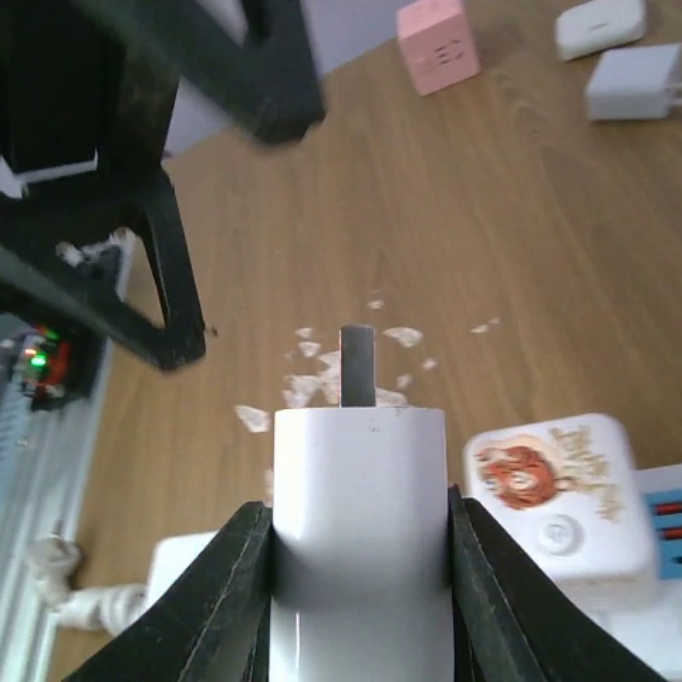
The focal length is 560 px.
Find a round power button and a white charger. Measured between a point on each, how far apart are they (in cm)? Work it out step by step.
Round power button: pixel (560, 532), depth ≈ 18.0 cm
White charger: pixel (635, 84), depth ≈ 37.3 cm
Offset across the image ≈ 26.6 cm
Depth offset = 37.3 − 18.0 = 19.3 cm
Distance = √(offset across the image² + depth offset²) = √(26.6² + 19.3²) = 32.9 cm
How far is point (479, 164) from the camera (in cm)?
43.8
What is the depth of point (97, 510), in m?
0.403
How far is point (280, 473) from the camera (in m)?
0.083
